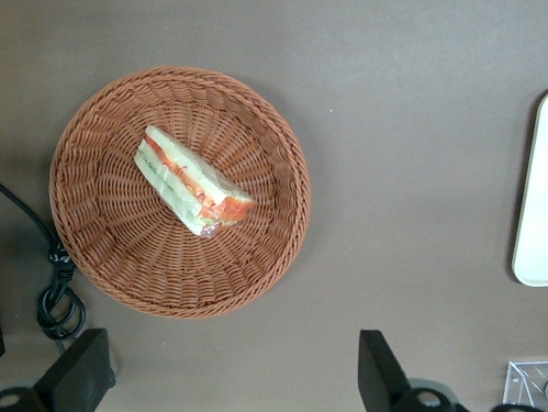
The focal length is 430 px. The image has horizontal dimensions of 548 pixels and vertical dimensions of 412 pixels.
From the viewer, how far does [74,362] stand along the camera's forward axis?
0.12 meters

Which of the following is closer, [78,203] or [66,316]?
[78,203]

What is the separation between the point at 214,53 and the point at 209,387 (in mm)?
454

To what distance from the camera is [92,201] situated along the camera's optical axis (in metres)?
0.51

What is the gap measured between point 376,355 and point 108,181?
17.79 inches

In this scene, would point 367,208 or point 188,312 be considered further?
point 367,208

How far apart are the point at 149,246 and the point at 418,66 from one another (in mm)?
394

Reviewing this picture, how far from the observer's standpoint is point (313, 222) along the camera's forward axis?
1.809 feet

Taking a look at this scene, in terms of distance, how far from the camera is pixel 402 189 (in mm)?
545

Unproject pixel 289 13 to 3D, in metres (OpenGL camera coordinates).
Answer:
(0.017, 0.219, -0.481)

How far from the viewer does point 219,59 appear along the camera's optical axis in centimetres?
49.1

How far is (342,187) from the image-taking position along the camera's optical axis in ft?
1.77

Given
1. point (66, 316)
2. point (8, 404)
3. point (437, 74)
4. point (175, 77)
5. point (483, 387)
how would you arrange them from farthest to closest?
1. point (483, 387)
2. point (66, 316)
3. point (437, 74)
4. point (175, 77)
5. point (8, 404)

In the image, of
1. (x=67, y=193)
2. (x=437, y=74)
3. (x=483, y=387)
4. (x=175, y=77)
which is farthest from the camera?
(x=483, y=387)

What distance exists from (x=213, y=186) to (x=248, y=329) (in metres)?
0.26

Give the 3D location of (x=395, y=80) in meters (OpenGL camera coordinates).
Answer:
(0.146, 0.150, -0.508)

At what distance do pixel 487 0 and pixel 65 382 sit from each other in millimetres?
559

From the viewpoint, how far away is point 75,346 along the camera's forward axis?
132 millimetres

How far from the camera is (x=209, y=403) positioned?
61.9 centimetres

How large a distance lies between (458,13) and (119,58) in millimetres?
396

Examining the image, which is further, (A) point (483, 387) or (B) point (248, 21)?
(A) point (483, 387)

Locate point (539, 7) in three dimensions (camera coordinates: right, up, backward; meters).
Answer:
(0.310, 0.232, -0.494)

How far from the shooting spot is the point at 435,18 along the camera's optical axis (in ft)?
1.61
